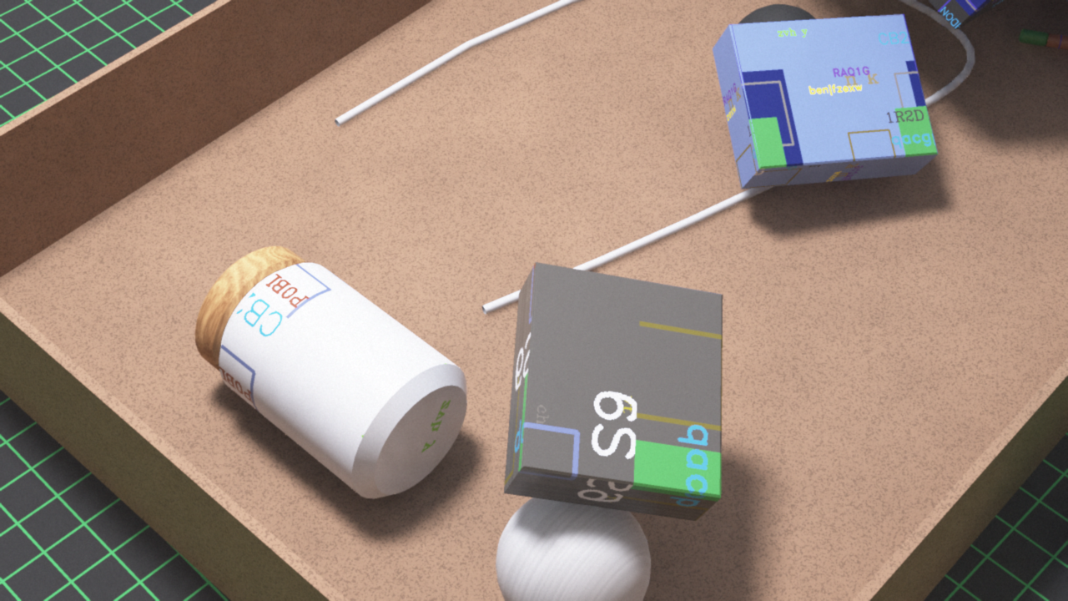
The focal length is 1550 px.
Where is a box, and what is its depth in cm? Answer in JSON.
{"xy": [823, 100], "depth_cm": 70.2}
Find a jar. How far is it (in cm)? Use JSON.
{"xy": [332, 371], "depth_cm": 58.7}
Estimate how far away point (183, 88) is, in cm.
72.1
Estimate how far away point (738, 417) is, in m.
0.649
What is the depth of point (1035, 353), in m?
0.675
